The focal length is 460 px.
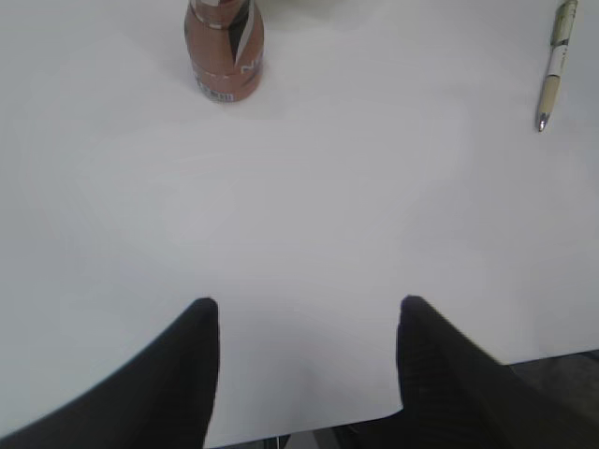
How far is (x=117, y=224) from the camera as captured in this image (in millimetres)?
367

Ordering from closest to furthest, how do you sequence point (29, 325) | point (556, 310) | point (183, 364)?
point (183, 364) → point (29, 325) → point (556, 310)

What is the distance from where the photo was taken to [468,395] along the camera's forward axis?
75 mm

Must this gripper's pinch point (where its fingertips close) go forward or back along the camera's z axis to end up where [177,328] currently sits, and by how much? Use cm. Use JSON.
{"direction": "back", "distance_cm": 2.1}

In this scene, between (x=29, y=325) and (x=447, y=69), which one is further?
(x=447, y=69)

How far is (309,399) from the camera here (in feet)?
1.183

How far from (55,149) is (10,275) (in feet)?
0.338

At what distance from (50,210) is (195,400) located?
1.049ft

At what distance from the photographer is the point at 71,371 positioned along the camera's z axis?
0.343 meters

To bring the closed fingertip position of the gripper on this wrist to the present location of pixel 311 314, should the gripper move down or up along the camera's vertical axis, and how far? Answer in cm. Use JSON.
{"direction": "down", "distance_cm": 5.4}

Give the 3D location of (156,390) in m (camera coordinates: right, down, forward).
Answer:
(-0.024, 0.030, 0.077)

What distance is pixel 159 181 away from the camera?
377 millimetres

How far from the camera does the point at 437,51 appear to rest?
1.407 ft

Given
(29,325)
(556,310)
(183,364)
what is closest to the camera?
(183,364)

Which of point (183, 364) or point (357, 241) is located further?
point (357, 241)

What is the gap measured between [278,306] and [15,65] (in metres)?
0.292

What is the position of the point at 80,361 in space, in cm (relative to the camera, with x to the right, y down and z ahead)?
(-16.2, 11.3, 34.5)

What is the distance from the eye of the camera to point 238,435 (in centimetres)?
35.0

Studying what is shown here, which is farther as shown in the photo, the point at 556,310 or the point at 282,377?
the point at 556,310

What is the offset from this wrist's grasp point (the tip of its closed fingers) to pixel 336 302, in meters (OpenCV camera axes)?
(0.028, 0.045, 0.256)

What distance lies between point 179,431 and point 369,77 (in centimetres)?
37.6

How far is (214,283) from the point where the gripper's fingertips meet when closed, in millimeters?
257

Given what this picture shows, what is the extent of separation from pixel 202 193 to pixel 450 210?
213mm

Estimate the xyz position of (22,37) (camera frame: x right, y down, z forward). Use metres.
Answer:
(-0.231, -0.143, 0.387)

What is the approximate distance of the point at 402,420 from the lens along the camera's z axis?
0.369m

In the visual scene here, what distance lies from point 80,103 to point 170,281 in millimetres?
165

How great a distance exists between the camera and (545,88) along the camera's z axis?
0.433 meters
